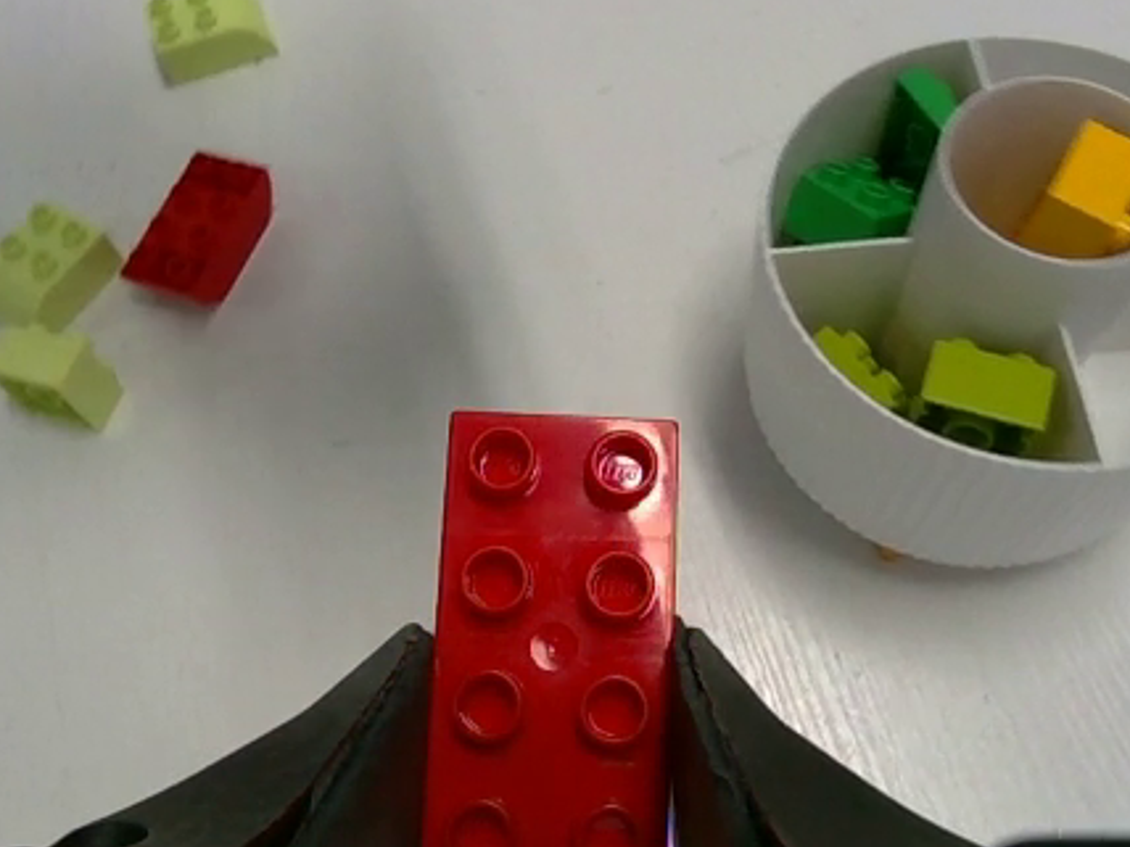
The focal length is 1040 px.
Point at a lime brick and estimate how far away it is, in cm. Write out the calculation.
Pixel: (48, 270)
Opposite edges: (4, 238), (81, 309)
Apparent size = √((81 - 4)² + (309 - 238)²) = 105 px
True size ≈ 3.8 cm
Distance from the camera = focal length × true size / apparent size = 1040 × 3.8 / 105 = 37.6 cm
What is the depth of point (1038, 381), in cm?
26.9
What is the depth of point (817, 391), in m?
0.281
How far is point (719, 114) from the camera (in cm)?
42.8
